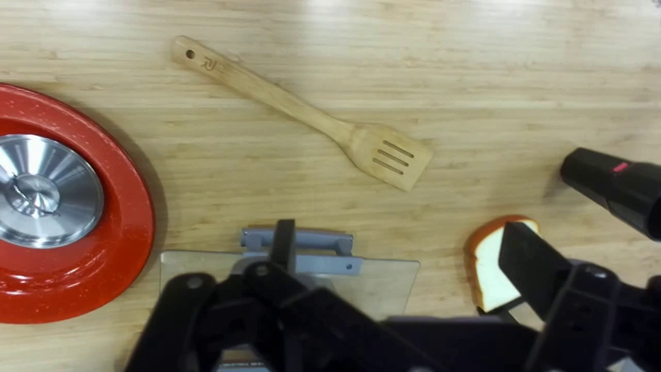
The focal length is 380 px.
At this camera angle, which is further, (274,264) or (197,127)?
(197,127)

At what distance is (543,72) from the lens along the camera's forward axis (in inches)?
17.62

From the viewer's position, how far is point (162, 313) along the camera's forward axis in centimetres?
9.4

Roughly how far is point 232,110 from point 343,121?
0.120 meters

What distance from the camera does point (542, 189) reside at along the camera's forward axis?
0.520m

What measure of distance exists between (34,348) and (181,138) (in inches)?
12.60

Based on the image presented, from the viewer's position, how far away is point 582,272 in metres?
0.116

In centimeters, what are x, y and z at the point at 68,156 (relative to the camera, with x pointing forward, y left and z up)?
(36.6, 25.2, 3.0)

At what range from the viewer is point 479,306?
57.5cm

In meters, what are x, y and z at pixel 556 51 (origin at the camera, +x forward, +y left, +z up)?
(0.441, -0.264, 0.159)

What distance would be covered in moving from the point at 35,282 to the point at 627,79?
731mm

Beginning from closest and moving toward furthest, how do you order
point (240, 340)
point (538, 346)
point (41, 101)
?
1. point (538, 346)
2. point (240, 340)
3. point (41, 101)

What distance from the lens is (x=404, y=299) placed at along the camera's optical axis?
521 millimetres

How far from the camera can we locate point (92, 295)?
1.358ft

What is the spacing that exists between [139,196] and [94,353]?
23.9cm

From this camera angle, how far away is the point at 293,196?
446 millimetres

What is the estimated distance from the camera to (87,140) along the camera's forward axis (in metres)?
0.358

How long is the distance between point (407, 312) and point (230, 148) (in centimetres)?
35.2

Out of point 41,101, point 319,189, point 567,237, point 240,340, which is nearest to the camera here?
point 240,340

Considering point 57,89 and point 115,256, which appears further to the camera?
point 115,256

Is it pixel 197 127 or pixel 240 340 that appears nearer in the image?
pixel 240 340

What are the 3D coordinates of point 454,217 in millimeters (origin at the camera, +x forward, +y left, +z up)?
(505, -165, -40)

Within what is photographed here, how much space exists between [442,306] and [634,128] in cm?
35.8
